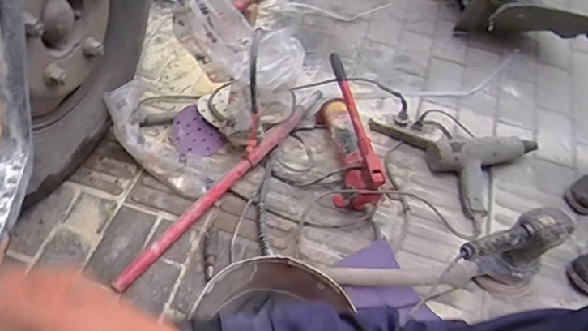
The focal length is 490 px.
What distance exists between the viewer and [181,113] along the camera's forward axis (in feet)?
4.078

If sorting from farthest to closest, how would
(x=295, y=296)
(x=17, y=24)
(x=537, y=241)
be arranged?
(x=537, y=241) → (x=295, y=296) → (x=17, y=24)

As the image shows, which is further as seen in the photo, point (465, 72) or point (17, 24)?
point (465, 72)

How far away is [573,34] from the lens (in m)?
1.478

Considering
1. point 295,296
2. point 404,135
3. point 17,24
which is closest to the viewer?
point 17,24

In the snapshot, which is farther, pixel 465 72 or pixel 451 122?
pixel 465 72

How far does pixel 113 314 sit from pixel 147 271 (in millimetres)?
671

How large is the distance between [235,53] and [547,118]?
32.20 inches

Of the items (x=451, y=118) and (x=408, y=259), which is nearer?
(x=408, y=259)

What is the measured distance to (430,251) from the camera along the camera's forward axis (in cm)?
109.0

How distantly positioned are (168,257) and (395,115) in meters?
0.660

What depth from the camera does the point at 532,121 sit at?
4.579 feet

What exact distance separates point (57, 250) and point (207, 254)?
1.040 feet

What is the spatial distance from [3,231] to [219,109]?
0.754m

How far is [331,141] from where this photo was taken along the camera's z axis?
4.041 ft

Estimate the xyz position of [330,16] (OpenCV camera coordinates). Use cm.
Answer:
(10.4, -45.0, 155.7)

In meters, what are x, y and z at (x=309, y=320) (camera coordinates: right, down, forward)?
(0.013, 0.132, 0.418)

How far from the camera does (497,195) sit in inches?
46.74

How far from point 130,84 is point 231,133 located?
0.269 metres

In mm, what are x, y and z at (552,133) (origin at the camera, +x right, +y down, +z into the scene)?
(637, -76, 1317)

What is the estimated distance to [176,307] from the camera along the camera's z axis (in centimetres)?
94.5

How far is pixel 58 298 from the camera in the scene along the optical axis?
1.123 ft

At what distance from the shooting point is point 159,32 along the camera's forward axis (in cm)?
146.1
